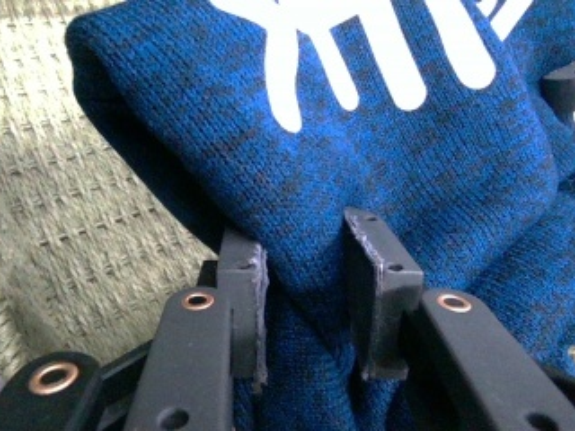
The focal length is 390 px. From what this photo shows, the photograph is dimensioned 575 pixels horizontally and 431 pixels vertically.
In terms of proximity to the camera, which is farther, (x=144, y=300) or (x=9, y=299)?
(x=144, y=300)

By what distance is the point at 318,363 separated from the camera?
91 mm

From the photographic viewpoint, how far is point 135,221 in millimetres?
244

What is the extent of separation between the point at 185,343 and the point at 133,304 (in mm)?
187

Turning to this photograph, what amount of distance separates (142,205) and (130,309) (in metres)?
0.067

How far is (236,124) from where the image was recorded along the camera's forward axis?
8.2 cm

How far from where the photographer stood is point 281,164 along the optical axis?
8.7 cm

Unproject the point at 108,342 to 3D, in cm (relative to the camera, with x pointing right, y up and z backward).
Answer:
(-10.1, -7.2, -21.4)

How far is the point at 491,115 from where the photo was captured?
11.9 centimetres

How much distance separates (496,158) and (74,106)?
253 mm

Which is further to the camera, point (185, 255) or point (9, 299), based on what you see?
point (185, 255)

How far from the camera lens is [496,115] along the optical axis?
0.390ft

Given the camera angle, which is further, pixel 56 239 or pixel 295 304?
pixel 56 239

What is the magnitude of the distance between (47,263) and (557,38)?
10.89 inches

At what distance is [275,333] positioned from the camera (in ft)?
0.309

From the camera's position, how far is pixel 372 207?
11.7cm

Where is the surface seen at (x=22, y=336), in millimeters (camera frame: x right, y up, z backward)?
(-76, -35, -107)

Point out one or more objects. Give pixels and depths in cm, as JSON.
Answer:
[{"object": "basket wall", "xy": [58, 216], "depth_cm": 22.7}, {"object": "garment", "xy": [426, 169], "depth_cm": 12.5}]
